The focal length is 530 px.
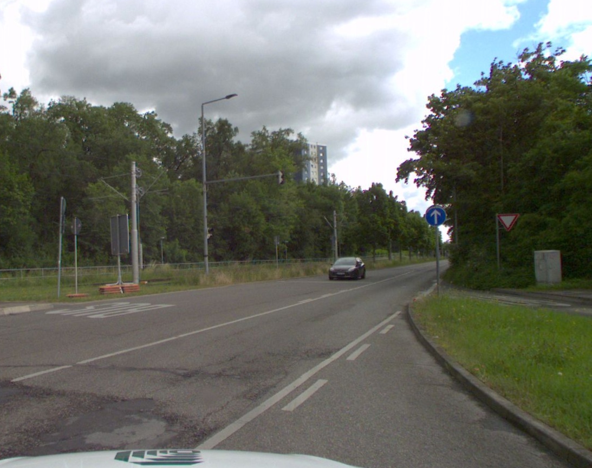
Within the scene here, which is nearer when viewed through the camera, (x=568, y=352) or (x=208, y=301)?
(x=568, y=352)

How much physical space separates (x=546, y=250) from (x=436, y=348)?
669 inches

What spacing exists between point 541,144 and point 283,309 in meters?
21.4

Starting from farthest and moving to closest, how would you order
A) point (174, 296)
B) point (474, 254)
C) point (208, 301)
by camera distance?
point (474, 254)
point (174, 296)
point (208, 301)

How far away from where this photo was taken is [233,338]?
9.93 m

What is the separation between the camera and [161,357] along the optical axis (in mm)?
7834

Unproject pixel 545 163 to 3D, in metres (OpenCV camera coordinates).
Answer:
(10.61, -3.07, 27.93)

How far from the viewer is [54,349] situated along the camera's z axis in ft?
26.6

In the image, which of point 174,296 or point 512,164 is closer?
point 174,296

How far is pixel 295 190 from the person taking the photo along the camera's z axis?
8300 centimetres

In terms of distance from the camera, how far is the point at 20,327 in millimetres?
10695

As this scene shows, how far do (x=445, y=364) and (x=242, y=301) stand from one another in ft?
35.8

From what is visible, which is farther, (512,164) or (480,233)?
(480,233)

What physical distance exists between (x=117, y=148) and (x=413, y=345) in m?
58.1

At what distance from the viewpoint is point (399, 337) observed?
10.7 m

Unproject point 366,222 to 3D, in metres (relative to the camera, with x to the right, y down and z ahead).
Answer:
(7.78, -1.35, 70.58)

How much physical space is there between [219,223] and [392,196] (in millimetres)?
28512

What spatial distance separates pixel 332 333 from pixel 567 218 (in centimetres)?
1581

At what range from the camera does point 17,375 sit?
20.4 ft

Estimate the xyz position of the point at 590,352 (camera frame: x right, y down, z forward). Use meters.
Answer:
(3.54, 1.51, 7.95)

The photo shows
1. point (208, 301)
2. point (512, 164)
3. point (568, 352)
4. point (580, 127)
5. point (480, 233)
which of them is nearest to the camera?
point (568, 352)

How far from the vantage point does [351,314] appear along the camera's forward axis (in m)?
14.7

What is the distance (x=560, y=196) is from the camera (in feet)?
96.4
